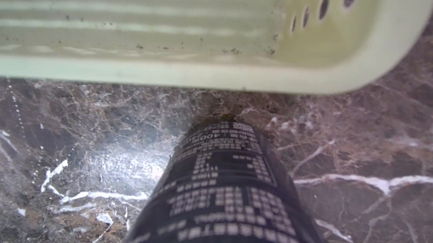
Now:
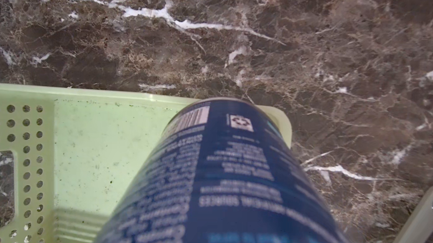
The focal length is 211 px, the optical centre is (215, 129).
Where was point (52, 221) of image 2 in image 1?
out of view
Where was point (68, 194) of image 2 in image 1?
out of view
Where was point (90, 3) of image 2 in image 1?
out of view
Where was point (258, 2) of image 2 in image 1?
out of view
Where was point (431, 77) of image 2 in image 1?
out of view
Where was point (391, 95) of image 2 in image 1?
out of view
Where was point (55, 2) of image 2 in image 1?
out of view
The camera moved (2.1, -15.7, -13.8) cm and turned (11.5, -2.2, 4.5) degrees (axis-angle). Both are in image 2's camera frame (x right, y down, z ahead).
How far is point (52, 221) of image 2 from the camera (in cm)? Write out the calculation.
In image 1: out of view, so can't triangulate
Depth: about 28.6 cm
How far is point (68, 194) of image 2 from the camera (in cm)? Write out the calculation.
In image 1: out of view, so can't triangulate
Depth: about 28.5 cm
